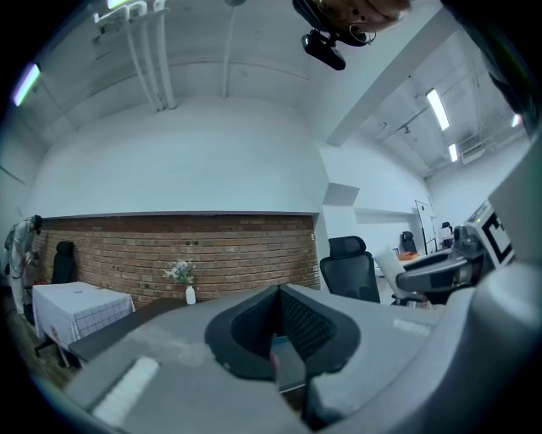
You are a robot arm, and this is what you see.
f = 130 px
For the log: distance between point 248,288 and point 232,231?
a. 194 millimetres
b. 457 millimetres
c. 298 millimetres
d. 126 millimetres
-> b. 457 millimetres
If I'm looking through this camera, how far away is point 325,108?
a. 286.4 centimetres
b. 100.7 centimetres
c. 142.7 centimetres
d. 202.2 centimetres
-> b. 100.7 centimetres
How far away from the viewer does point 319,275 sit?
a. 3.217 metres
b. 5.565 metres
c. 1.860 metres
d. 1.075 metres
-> d. 1.075 metres
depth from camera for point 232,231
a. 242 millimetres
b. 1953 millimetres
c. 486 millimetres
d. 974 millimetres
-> d. 974 millimetres
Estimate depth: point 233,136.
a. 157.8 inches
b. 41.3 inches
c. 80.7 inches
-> b. 41.3 inches
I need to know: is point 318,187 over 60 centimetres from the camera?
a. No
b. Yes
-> b. Yes
